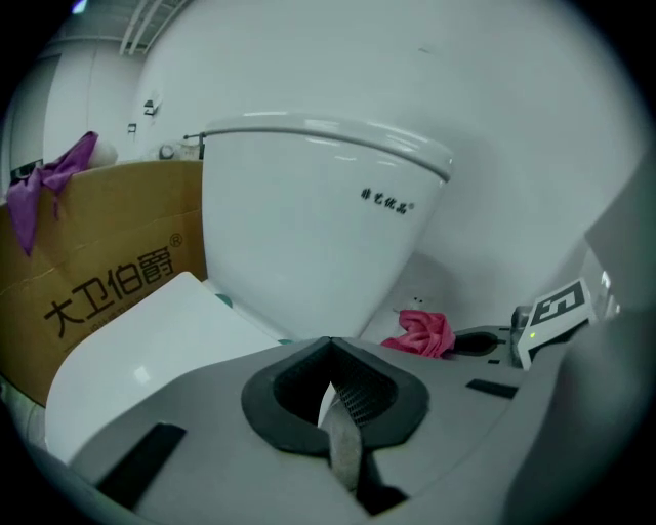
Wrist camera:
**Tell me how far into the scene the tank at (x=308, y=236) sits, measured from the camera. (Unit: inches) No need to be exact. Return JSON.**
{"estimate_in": 7}

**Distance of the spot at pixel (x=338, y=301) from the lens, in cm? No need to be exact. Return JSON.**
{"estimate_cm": 19}

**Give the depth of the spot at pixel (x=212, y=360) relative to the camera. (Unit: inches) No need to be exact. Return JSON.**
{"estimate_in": 7}

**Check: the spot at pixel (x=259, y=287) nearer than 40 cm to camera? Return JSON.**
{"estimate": true}

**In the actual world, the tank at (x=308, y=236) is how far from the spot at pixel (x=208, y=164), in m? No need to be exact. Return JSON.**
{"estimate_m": 0.22}

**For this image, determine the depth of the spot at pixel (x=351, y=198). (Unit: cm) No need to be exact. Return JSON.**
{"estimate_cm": 14}

